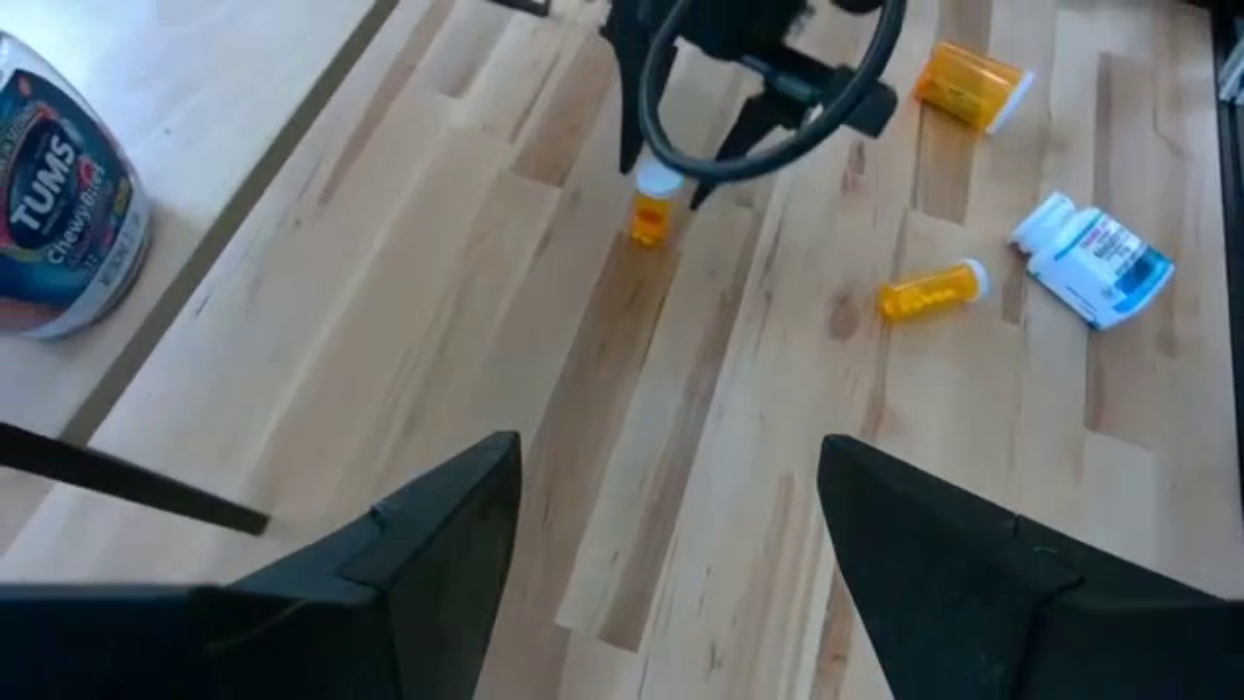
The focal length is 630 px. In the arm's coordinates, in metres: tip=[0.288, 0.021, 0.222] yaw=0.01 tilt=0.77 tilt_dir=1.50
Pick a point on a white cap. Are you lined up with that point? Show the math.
White cap: at (1046, 220)
Where the gripper would land if lowered straight down: (612, 579)
Offset right in the image ≈ 0.273 m
Offset up in the image ≈ 0.212 m
Image right, in the arm's axes = (cos(yaw), sin(yaw)) = (cos(0.01), sin(0.01)) = (1.000, 0.010)
Image up, in the arm's axes = (-sin(yaw), cos(yaw)) = (-0.010, 1.000)
Move = offset right * image right + offset up * image up = 0.273 * (1.000, 0.010) + 0.212 * (-0.010, 1.000) = (0.271, 0.215) m
Goal = tip + move = (0.288, 0.021) + (0.271, 0.215) = (0.559, 0.236) m
Distance to move = sqrt(0.271^2 + 0.215^2) = 0.346 m
Lined up (within 0.02 m)? 0.346 >= 0.02, so no
